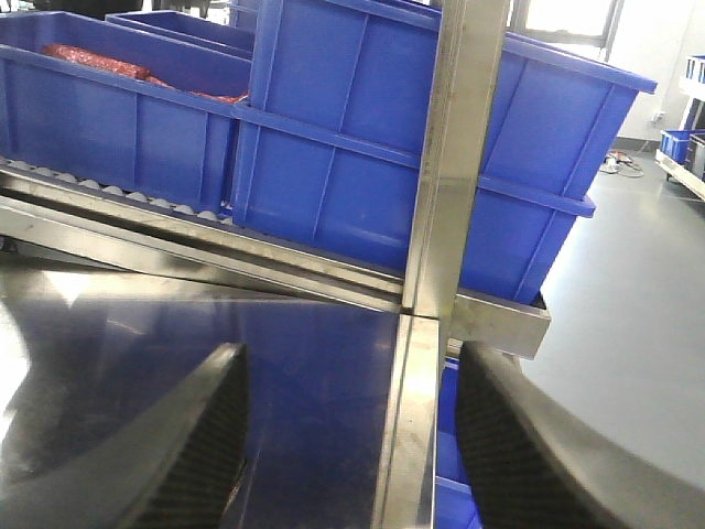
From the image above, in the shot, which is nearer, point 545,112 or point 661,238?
point 545,112

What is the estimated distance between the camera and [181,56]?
1.042 meters

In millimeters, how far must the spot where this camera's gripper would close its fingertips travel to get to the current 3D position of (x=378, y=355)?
498

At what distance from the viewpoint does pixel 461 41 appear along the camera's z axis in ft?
1.781

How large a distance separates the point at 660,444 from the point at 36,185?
69.55 inches

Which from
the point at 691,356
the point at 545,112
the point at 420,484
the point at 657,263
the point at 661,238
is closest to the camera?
the point at 420,484

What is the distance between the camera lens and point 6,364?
0.522 m

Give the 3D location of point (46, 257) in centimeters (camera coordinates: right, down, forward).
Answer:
(-40.5, 1.4, 72.8)

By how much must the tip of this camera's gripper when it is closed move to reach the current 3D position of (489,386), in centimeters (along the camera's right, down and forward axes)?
(2.4, -0.6, -2.5)

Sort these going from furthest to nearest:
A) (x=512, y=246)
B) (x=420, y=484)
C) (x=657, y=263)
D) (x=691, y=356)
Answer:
(x=657, y=263) → (x=691, y=356) → (x=512, y=246) → (x=420, y=484)

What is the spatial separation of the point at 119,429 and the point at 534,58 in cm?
56.5

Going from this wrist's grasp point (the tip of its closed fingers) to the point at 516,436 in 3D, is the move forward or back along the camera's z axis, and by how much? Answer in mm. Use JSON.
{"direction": "back", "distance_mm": 33}

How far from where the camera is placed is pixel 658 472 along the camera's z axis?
71 mm

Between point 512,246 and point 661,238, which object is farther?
point 661,238

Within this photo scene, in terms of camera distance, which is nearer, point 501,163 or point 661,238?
point 501,163

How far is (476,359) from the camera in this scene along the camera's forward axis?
9.5 cm

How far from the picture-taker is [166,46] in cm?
103.6

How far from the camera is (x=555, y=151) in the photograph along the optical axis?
67.6cm

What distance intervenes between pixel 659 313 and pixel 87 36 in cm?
242.4

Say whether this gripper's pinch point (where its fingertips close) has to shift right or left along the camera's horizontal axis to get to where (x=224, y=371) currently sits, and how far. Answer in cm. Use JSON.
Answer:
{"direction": "left", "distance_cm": 2.4}

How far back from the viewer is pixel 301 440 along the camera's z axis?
0.475m

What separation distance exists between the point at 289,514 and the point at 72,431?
197 millimetres

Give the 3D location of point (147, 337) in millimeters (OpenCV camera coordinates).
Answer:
(-219, 97, 585)

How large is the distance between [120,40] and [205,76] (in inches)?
6.58

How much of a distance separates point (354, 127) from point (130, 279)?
0.343m

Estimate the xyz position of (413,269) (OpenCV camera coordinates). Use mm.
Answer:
(74, 27, 654)

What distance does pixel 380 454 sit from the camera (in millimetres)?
477
